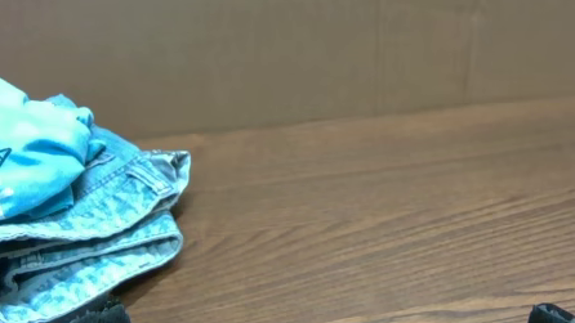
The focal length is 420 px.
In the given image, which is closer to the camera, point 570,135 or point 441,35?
point 570,135

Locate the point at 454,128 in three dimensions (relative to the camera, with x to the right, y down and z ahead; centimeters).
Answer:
(23.7, -4.7, 57.4)

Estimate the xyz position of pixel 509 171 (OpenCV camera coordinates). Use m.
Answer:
(0.258, 0.012, 0.460)

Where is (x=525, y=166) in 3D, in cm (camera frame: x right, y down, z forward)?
(28.2, 0.6, 46.8)

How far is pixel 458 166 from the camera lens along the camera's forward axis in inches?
18.99

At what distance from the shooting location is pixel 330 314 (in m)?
0.31

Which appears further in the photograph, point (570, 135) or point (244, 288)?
point (570, 135)

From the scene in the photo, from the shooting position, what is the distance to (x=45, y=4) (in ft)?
1.79

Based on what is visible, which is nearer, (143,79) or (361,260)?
(361,260)

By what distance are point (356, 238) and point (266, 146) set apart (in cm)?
23.1

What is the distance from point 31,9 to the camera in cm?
54.7

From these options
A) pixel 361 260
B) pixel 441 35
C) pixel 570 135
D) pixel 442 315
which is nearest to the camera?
pixel 442 315

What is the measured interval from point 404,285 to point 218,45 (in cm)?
40.5

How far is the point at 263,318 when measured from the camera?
1.025 feet

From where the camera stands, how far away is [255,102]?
2.036 ft

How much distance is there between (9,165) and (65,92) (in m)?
0.31

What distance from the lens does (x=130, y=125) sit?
0.62 m

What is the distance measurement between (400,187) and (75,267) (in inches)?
12.36

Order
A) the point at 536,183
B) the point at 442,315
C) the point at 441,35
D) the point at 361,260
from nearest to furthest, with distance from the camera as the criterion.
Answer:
the point at 442,315 → the point at 361,260 → the point at 536,183 → the point at 441,35

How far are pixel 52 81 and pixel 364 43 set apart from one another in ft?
1.39

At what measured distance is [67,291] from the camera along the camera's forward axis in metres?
0.30

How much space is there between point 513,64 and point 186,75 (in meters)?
0.49

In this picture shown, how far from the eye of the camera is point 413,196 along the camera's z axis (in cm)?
43.6
